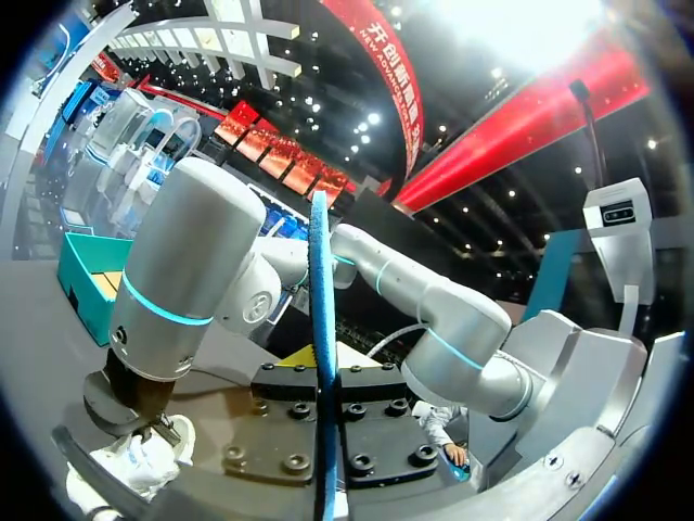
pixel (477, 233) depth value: 560 cm
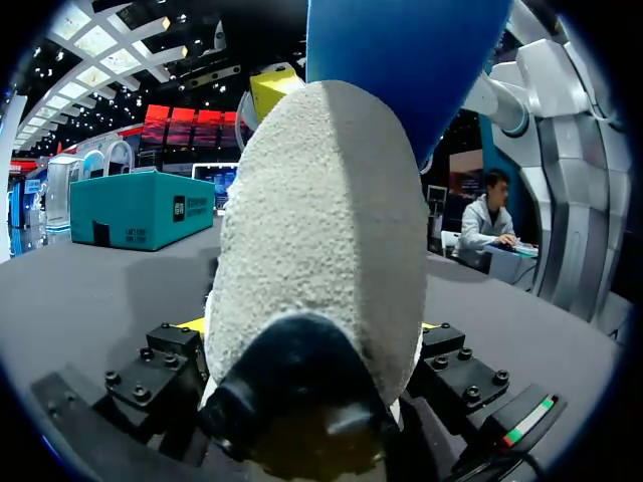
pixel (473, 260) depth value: 122 cm
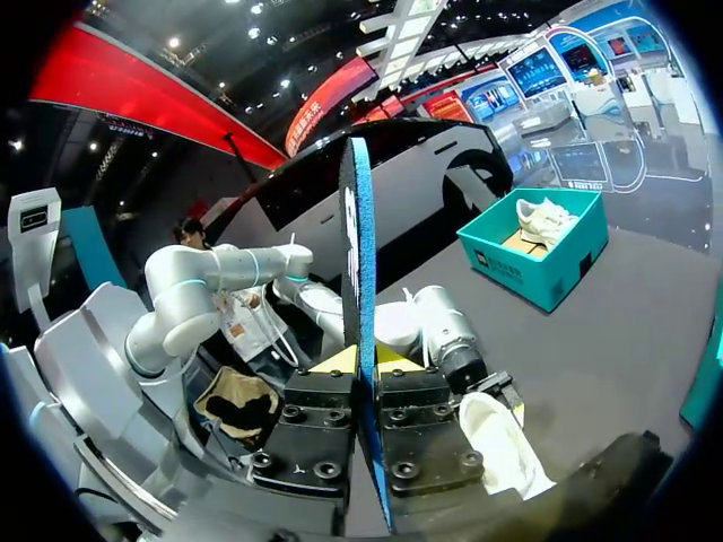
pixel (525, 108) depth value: 465 cm
